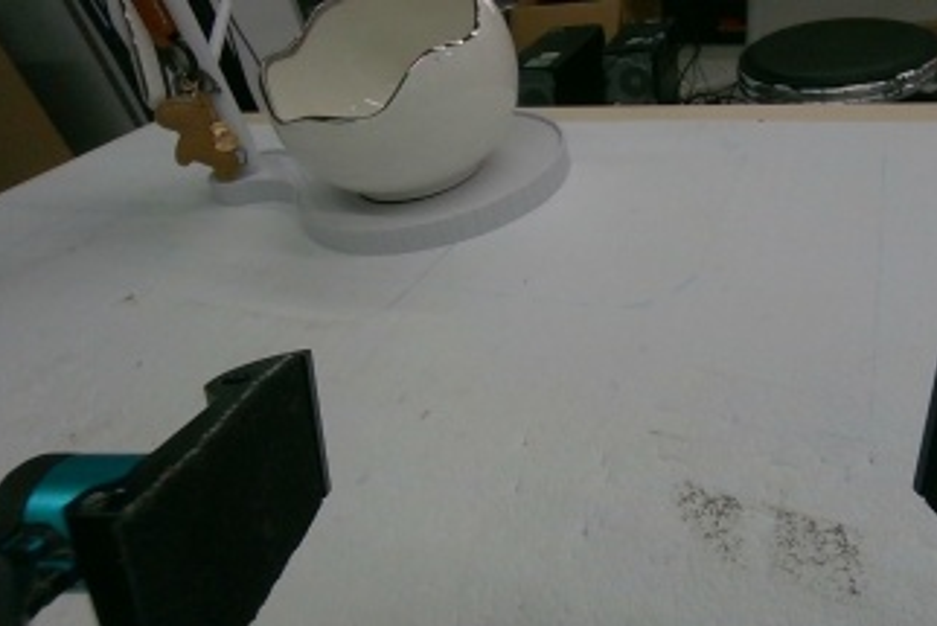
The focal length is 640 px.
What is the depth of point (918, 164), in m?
0.316
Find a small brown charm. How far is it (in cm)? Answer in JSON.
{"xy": [208, 144], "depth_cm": 40.8}
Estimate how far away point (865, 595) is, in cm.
15.7
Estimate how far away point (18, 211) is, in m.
0.493
